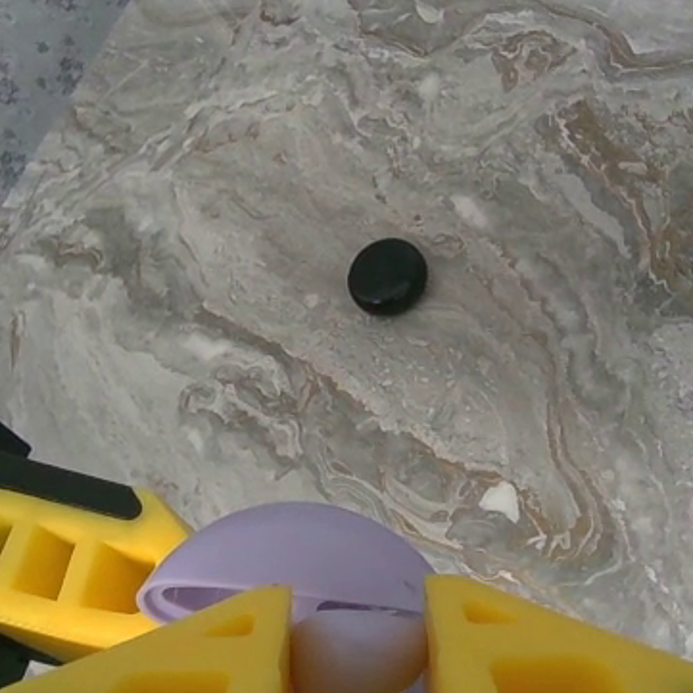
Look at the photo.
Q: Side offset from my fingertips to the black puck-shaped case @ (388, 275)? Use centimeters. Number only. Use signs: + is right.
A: +2.3
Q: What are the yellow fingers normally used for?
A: They are used for gripping and picking up objects.
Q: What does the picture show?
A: A small round black object lies on a marble-patterned surface, with yellow gripper fingers and a pale purple rounded object at the bottom edge.
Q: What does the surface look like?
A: It is a grey and brown surface with a swirling, marble-like pattern.
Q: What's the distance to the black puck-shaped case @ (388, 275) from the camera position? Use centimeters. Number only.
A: 44.5
